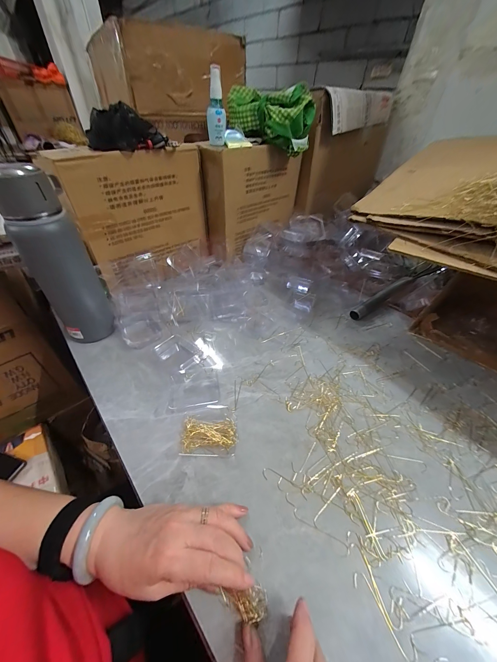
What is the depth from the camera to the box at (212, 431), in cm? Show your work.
Edges: (180, 432), (237, 432)
Actual span across the view ≈ 8.0 cm
Span in the image = 237 - 180 = 57 px
Focal length ≈ 250 px
Depth = focal length × actual span / span in the image = 250 × 8.0 / 57 = 35.1 cm
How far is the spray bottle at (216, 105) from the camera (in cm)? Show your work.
Edges: (216, 64), (216, 146)
Actual span across the view ≈ 16.8 cm
Span in the image = 146 - 64 = 82 px
Depth = focal length × actual span / span in the image = 250 × 16.8 / 82 = 51.2 cm
